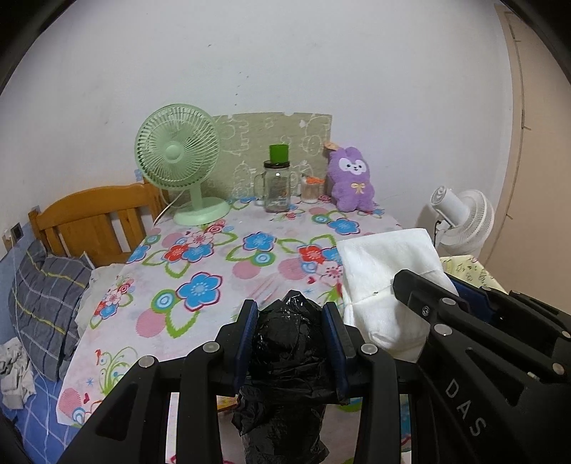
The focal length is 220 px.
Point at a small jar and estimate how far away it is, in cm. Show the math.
Location: (311, 187)
Opposite edges: (300, 188), (323, 190)
Size in pixels = sqrt((323 - 300)**2 + (190 - 188)**2) = 23 px
Physical size ~ 7.0 cm
Depth = focal length * physical size / size in pixels = 220 * 7.0 / 23 = 67.0 cm
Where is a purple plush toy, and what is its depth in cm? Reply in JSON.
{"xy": [352, 178], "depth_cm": 59.9}
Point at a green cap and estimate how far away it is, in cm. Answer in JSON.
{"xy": [278, 154], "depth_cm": 53.3}
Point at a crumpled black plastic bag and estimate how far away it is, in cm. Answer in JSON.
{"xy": [289, 343], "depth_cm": 9.4}
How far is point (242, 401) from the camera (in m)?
0.081
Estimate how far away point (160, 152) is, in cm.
39.5
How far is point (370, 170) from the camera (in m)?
0.711
